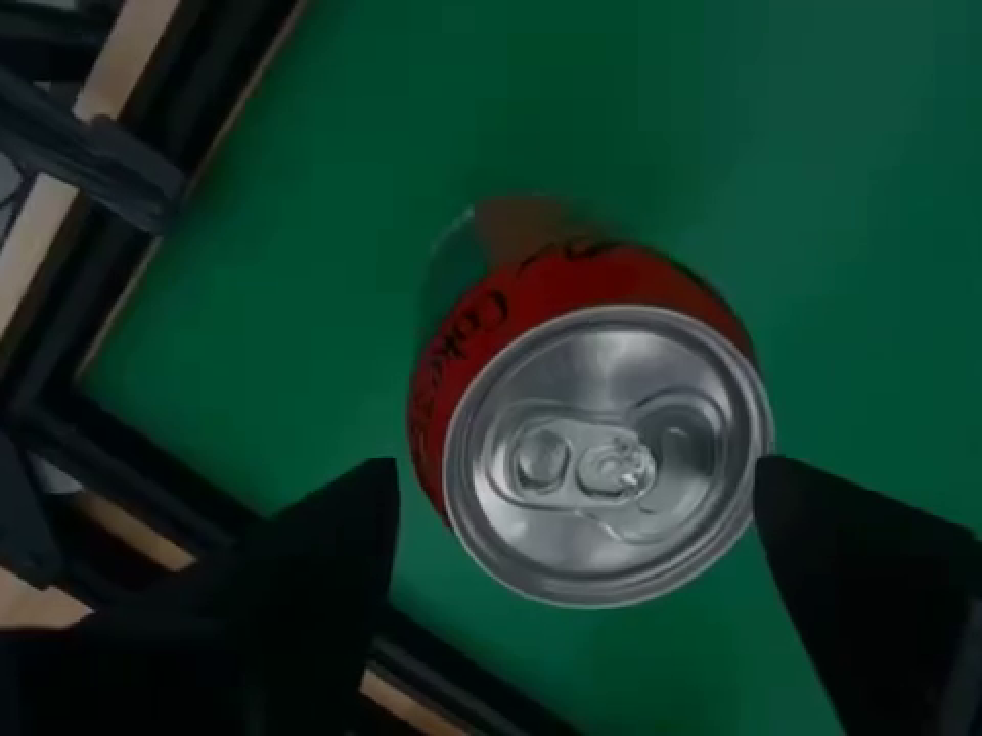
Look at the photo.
**How far is the can at <592, 432> beyond where the jaws currently end, along the gripper axis, in centimetres?**
0.8

**which direction should the robot hand go, and how much, to face the can at <592, 432> straight on
Measure in centimetres. Use signs: + is right and down.**
0.4, -0.7

